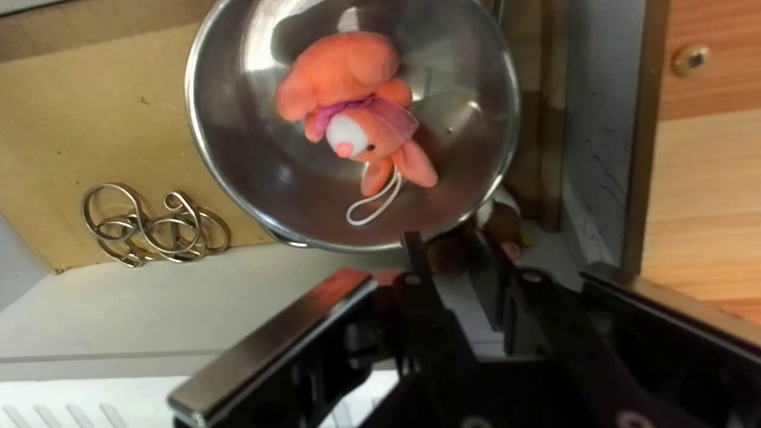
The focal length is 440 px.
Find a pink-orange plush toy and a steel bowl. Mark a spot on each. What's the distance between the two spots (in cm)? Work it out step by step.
Pink-orange plush toy: pixel (342, 93), depth ≈ 17.5 cm
Steel bowl: pixel (281, 174), depth ≈ 20.7 cm
Difference across the image ≈ 4.3 cm
Depth difference = 20.7 - 17.5 = 3.2 cm
Total distance = √(difference across the image² + depth difference²) = √(4.3² + 3.2²) = 5.4 cm
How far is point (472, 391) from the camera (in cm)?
7.5
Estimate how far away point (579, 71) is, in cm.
16.5
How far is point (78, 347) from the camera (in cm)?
22.1
